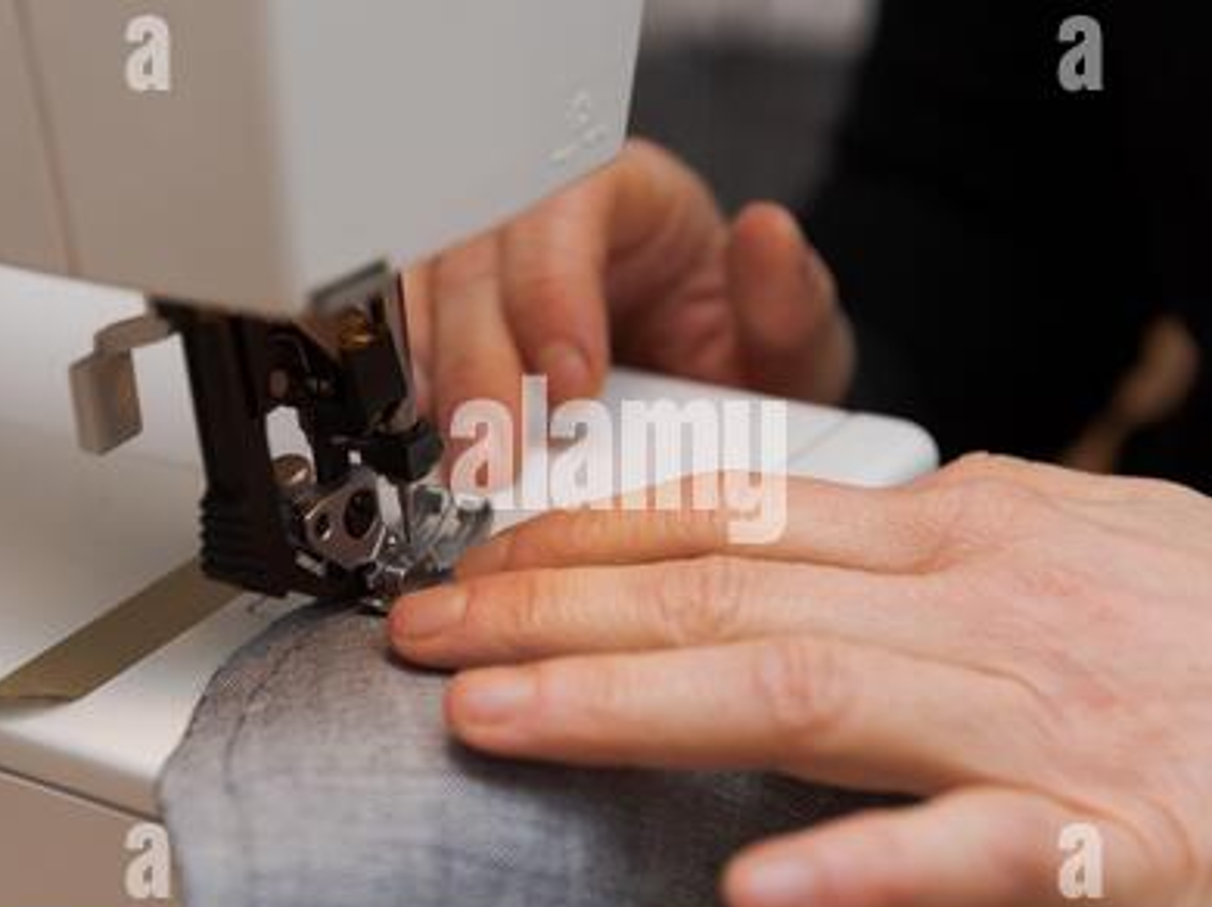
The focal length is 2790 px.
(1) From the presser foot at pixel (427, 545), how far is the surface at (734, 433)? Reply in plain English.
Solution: Straight-line distance, the presser foot at pixel (427, 545) to the surface at (734, 433): 81 mm.
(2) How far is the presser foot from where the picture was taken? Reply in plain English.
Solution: Relative to the camera, the presser foot sits at a depth of 440 mm.
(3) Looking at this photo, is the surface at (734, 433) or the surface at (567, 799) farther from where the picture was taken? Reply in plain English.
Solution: Seen from the camera, of the surface at (734, 433) and the surface at (567, 799) the further one is the surface at (734, 433).
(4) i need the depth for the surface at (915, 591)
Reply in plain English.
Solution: The camera sees the surface at (915, 591) at a depth of 399 mm.
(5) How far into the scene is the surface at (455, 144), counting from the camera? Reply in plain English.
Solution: The camera sees the surface at (455, 144) at a depth of 386 mm.
